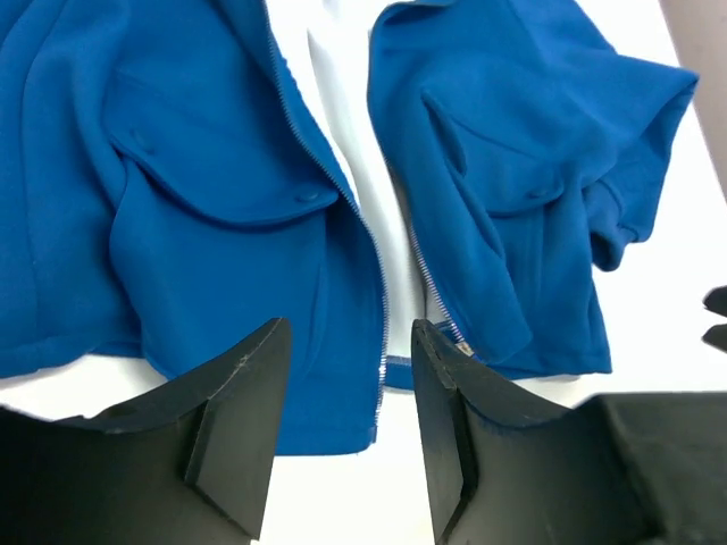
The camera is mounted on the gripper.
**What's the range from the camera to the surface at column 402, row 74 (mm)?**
359 mm

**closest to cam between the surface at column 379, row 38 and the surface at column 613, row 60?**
the surface at column 379, row 38

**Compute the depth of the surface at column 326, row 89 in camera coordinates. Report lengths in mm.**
313 mm

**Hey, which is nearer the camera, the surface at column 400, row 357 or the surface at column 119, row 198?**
the surface at column 119, row 198

